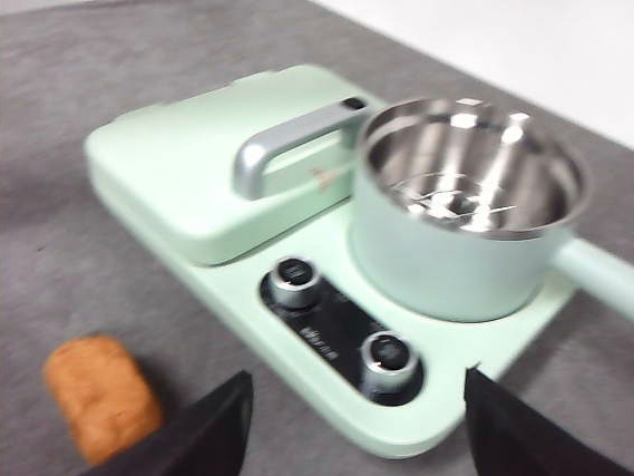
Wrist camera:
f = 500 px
1. Which side edge of the frame is the mint-green cylindrical steamer pot at (471, 200) farthest from: right or left?
left
2. If arms enter from the left and right edges of the photo and the nearer arm always does the grasp, should the right arm take the orange-brown potato?
no
3. Pulling the mint-green cylindrical steamer pot at (471, 200) to centre it in the picture: is the leading edge its right or left side?
left
4. Suppose the orange-brown potato stays put and the gripper edges left from the camera's view. Does the gap between them shrink?
yes
